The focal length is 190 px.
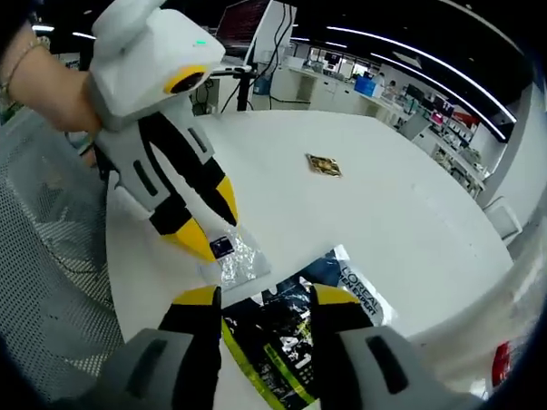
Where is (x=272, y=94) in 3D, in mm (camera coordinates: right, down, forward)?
(1, -2162, 3303)

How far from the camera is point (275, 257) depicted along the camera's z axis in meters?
0.193

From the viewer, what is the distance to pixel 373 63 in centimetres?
379.6

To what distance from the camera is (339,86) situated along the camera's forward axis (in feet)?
7.201

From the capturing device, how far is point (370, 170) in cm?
38.1

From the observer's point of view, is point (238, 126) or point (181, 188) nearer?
point (181, 188)

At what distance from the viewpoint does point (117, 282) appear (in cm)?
12.8

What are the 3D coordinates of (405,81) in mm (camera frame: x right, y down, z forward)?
(3618, -3294, 3370)

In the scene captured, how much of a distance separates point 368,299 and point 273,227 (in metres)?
0.138

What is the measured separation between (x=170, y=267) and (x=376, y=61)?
20.542 ft

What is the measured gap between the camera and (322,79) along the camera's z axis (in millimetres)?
2381

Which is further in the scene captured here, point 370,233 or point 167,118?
point 370,233

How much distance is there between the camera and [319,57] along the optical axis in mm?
4219

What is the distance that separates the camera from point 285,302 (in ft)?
0.514

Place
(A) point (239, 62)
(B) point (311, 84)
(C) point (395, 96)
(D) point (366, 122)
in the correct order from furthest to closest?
(C) point (395, 96), (B) point (311, 84), (D) point (366, 122), (A) point (239, 62)

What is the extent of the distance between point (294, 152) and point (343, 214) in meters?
0.164

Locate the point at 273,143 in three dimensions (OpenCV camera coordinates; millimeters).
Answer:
(1, -125, 375)

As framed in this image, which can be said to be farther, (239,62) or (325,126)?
(325,126)

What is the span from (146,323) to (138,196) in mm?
112

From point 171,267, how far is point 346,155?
0.404 meters

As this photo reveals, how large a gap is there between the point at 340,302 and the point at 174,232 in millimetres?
114

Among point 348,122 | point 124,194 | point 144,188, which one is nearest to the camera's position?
point 144,188

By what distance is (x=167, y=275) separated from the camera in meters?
0.152
